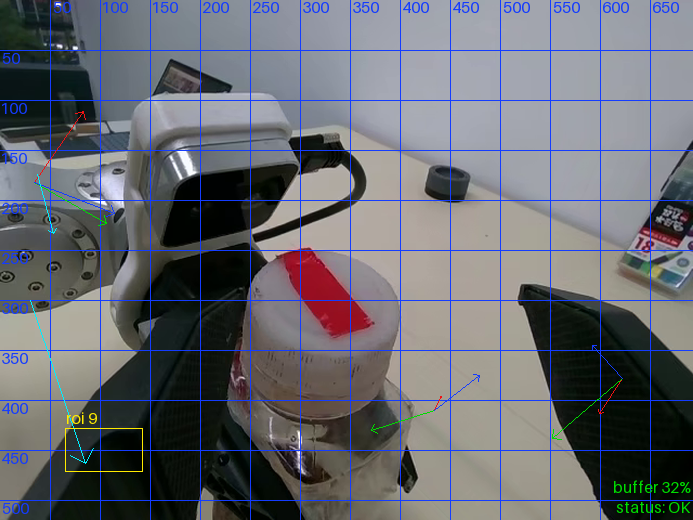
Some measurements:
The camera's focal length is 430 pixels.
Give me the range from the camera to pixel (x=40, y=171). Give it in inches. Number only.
7.9

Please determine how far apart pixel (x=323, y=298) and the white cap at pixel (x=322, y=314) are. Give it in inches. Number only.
0.2

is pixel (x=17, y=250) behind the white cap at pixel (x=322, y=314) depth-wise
yes

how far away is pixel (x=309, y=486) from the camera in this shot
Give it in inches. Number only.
4.4

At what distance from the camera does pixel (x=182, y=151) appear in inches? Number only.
4.6

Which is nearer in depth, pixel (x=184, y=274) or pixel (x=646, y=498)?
pixel (x=646, y=498)

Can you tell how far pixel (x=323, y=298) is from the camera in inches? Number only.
4.4

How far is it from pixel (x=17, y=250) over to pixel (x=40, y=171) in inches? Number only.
1.7

